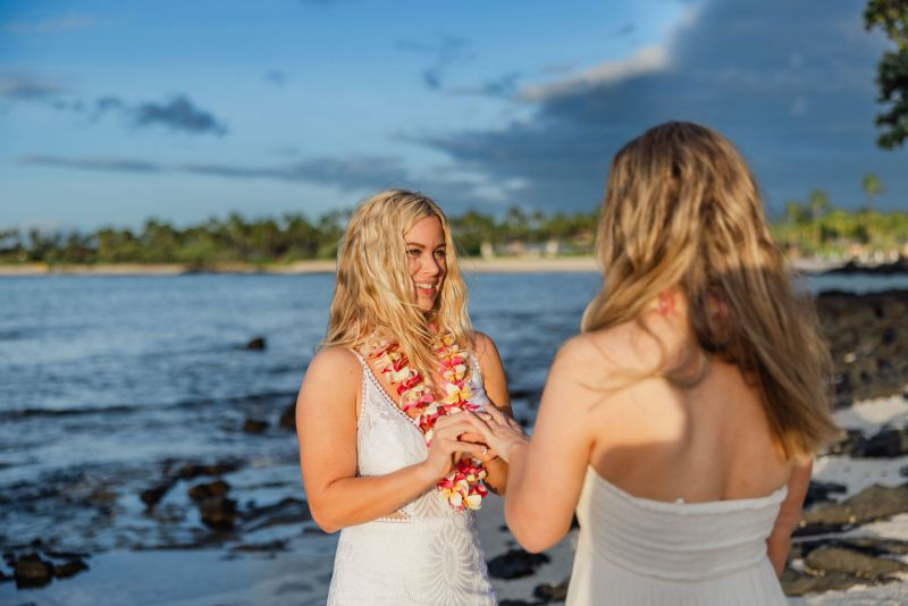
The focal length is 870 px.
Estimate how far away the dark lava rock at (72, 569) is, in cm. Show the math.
Edge pixels: (53, 572), (88, 565)
Physical size ~ 34.3 cm
Size in the image = sqrt((88 - 53)**2 + (572 - 565)**2) = 36 px
Depth = focal length * physical size / size in the image = 870 * 34.3 / 36 = 828.9 cm
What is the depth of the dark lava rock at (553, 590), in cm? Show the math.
Edge pixels: (532, 594), (568, 585)
Physical size ~ 27.4 cm
Size in the image = sqrt((568 - 532)**2 + (594 - 585)**2) = 37 px
Depth = focal length * physical size / size in the image = 870 * 27.4 / 37 = 644.3 cm
